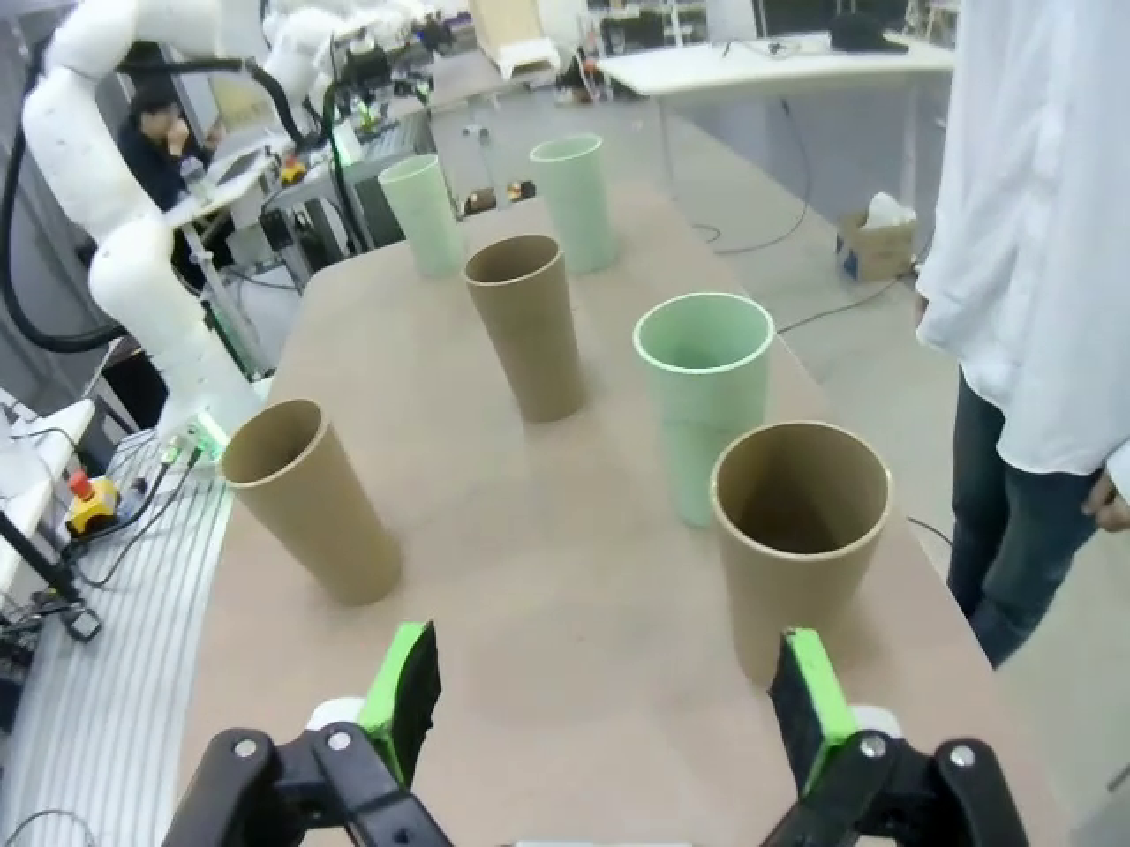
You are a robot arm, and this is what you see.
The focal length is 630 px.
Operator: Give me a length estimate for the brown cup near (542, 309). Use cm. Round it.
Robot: The longest visible dimension of the brown cup near (542, 309) is 17 centimetres.
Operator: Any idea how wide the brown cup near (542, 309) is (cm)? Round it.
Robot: Side to side, the width of the brown cup near (542, 309) is about 7 centimetres.
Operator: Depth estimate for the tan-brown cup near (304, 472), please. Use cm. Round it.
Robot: In camera coordinates, the tan-brown cup near (304, 472) has a depth of 38 centimetres.
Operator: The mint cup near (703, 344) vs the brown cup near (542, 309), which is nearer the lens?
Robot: Between the mint cup near (703, 344) and the brown cup near (542, 309), the one closer to the camera is the mint cup.
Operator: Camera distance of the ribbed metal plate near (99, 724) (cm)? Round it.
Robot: From the lens, the ribbed metal plate near (99, 724) is about 60 centimetres away.
